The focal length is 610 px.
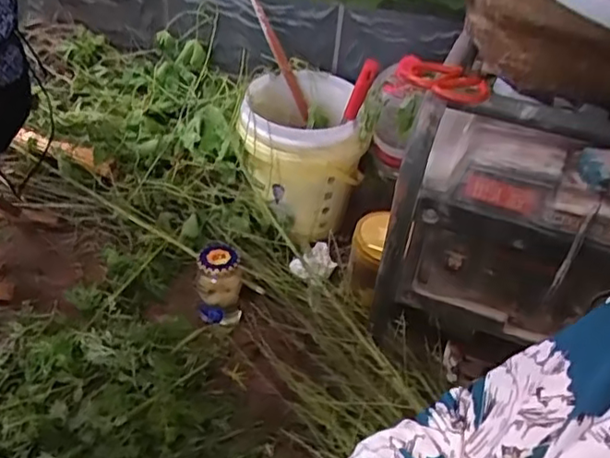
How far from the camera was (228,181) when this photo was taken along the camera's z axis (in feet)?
4.009

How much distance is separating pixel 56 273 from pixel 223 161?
0.410 metres

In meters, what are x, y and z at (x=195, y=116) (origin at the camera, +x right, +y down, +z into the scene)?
(-0.223, -0.227, 1.231)

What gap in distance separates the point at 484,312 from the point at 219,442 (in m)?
0.444

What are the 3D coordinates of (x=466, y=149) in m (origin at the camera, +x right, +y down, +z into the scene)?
(0.222, -0.110, 0.848)

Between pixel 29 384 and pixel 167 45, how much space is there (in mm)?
799

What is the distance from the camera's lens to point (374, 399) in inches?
35.33

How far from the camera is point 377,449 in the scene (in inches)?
13.54

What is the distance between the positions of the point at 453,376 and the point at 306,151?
487mm

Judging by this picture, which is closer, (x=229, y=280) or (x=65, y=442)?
(x=65, y=442)

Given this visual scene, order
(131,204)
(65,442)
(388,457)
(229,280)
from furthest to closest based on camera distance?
(131,204) → (229,280) → (65,442) → (388,457)

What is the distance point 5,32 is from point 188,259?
20.50 inches

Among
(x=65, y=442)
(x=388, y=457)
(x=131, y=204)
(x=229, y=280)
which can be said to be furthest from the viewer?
(x=131, y=204)

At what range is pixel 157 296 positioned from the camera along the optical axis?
3.812 ft

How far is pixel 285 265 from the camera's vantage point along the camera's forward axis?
1225 millimetres

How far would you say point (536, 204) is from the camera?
2.661 ft

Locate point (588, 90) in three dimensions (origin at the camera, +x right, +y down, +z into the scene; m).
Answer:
(0.380, -0.186, 0.830)

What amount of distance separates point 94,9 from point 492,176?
39.17 inches

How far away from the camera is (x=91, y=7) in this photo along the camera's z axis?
4.433 feet

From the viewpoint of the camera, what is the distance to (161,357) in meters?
0.975

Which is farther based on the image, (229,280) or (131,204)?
(131,204)

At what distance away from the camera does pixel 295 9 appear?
51.11 inches
